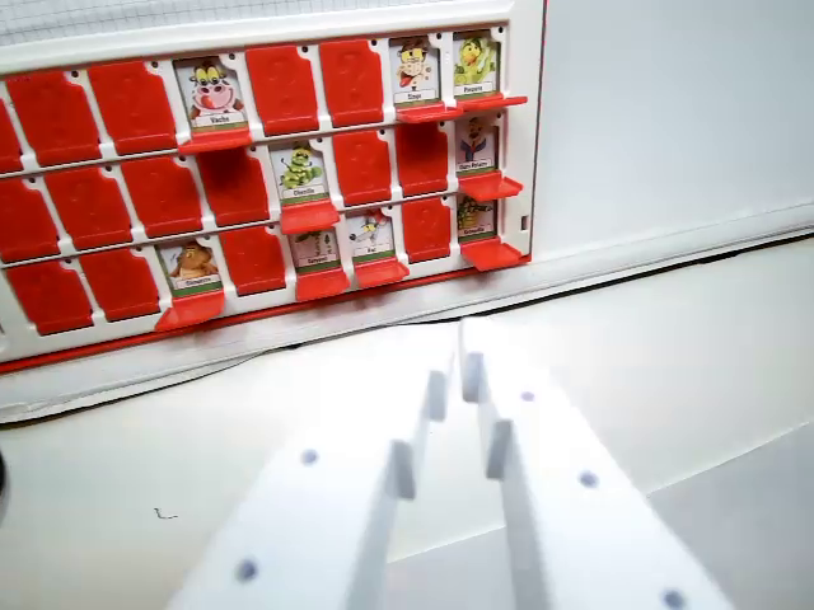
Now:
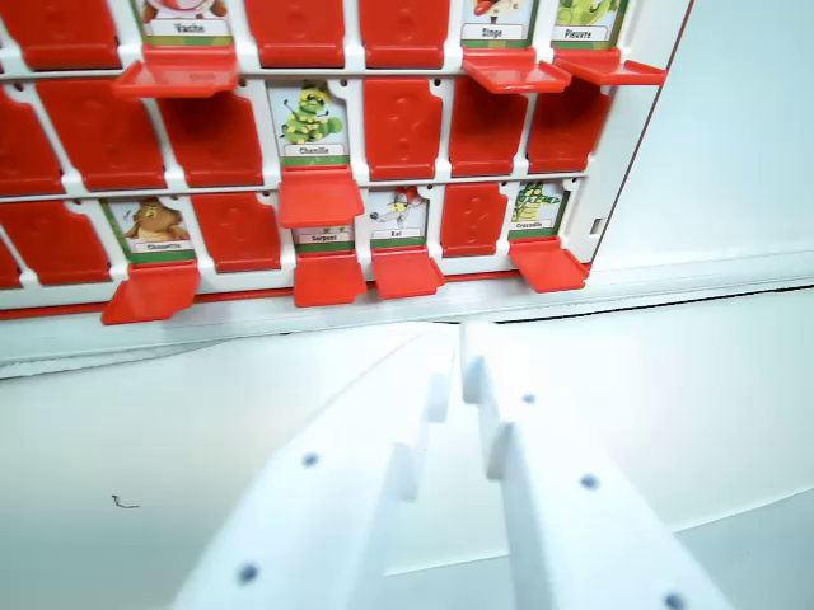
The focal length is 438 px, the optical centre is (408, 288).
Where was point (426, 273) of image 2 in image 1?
[398, 275]
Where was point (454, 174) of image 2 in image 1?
[405, 194]
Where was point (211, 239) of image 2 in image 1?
[233, 267]
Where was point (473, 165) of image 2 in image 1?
[418, 186]
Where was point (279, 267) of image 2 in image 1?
[284, 285]
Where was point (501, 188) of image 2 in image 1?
[443, 201]
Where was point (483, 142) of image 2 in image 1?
[422, 170]
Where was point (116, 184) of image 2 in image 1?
[167, 230]
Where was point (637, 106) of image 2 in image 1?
[526, 130]
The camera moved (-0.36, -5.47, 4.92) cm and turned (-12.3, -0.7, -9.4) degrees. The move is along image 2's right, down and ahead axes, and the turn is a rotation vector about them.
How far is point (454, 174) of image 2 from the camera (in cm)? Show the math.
Match in image 1: (405, 194)
Lens distortion: small
Without the rotation = (405, 194) rotated by (12.3, 0.7, 9.4) degrees = (435, 91)
Disparity in y = 91 − 174 = -83 px
Pixels from centre = 91 − 288 = -197 px
Depth = (focal length × move down − pixels from centre × move ahead) ÷ disparity = (438 × (-5.47) − (-197) × 4.92) ÷ (-83) = (-2395.86 − (-969.24)) ÷ (-83) = -1426.62 ÷ (-83) = 17.2 cm
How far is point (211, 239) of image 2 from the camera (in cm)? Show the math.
Match in image 1: (233, 267)
Lens distortion: small
Without the rotation = (233, 267) rotated by (12.3, 0.7, 9.4) degrees = (246, 142)
Disparity in y = 142 − 239 = -97 px
Pixels from centre = 142 − 288 = -146 px
Depth = (focal length × move down − pixels from centre × move ahead) ÷ disparity = (438 × (-5.47) − (-146) × 4.92) ÷ (-97) = (-2395.86 − (-718.32)) ÷ (-97) = -1677.54 ÷ (-97) = 17.3 cm
